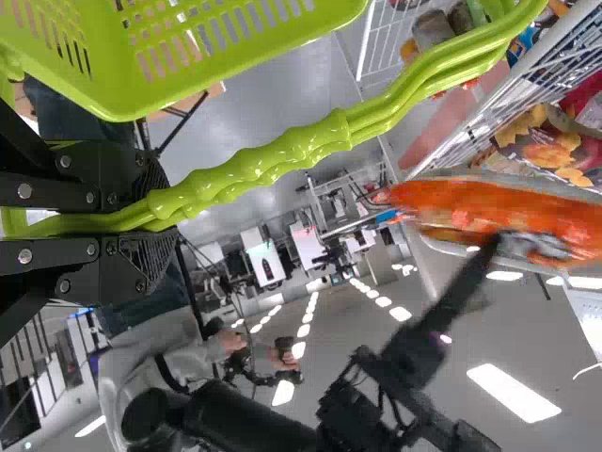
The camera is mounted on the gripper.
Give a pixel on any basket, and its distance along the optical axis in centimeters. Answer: (x=208, y=56), 31.5 centimetres
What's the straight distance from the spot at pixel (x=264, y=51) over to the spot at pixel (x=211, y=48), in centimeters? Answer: 4.8 centimetres
